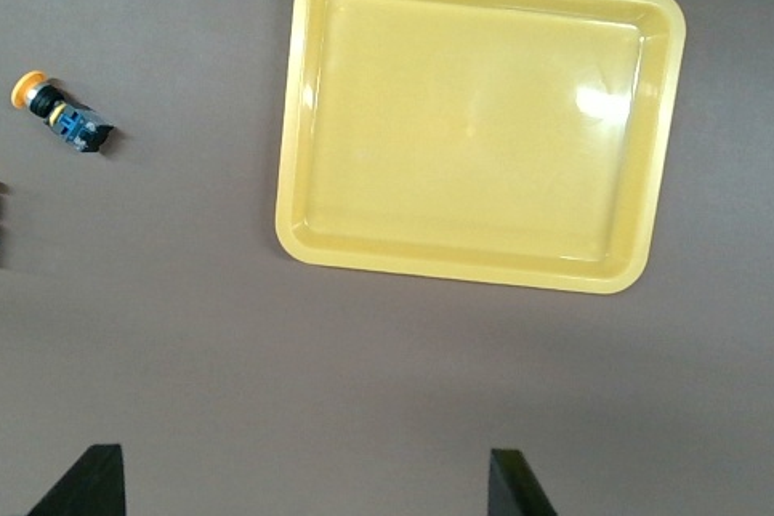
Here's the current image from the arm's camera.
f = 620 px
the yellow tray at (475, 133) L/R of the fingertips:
right
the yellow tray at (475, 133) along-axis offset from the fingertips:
16.2 inches
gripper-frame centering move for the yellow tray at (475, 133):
right 4.9 inches; up 4.2 inches
